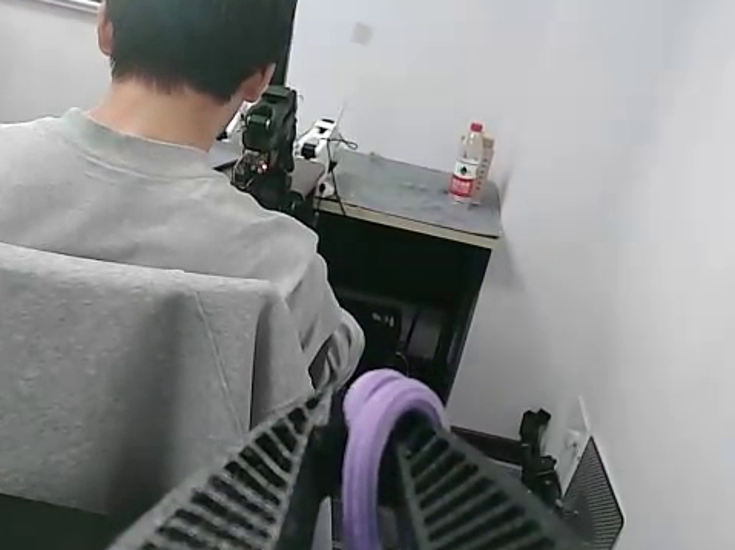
(1) I want to know how far the surface at (464, 543) is from the surface at (210, 252). Give it in centimetres. Digits only.
Solution: 62.8
(2) Can you tell if the surface at (700, 140) is closer to the camera than the surface at (500, 28)? Return a boolean.
Solution: true
(3) What's the length of the vector from the surface at (373, 123) to the surface at (700, 140)? Give it in centimetres. Digits only.
Solution: 107.7
(4) Is it more than 100 cm from the camera to the surface at (210, 252)? Return a boolean.
Solution: false
(5) I'm trying to figure out how much farther back the surface at (333, 229) is than the surface at (702, 408). Any idea? Give it in centimetres. Digits only.
Solution: 90.8
(6) From where this photo was taken, how far away is the surface at (373, 123)? Give it in centimetres. Digits only.
Solution: 204.5
